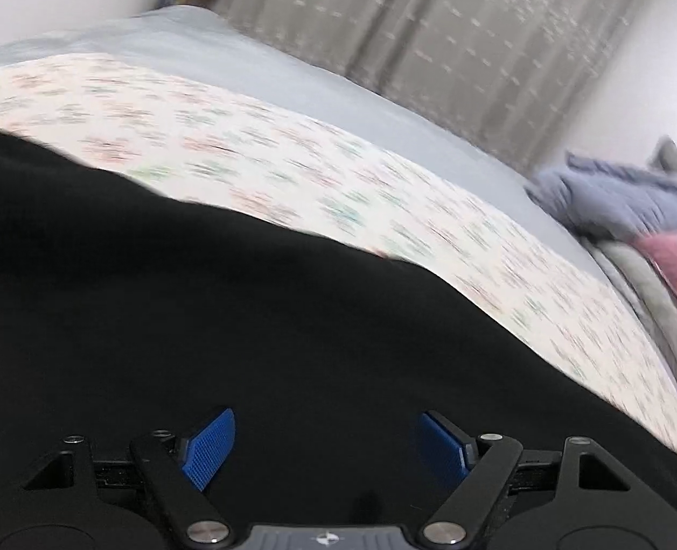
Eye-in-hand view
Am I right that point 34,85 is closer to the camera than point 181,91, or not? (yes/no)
Yes

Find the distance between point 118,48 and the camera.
The distance between the lens and point 118,48 is 575 mm.

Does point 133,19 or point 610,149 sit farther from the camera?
For point 133,19 versus point 610,149, the deeper object is point 610,149.

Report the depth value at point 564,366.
Measured from the camera, point 564,366 is 353 mm away.

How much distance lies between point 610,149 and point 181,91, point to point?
The distance separating point 610,149 and point 181,91 is roughly 2092 mm.

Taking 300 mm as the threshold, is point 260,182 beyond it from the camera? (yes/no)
Yes

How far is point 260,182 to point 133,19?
The vector from point 260,182 to point 133,19 has a length of 888 mm.

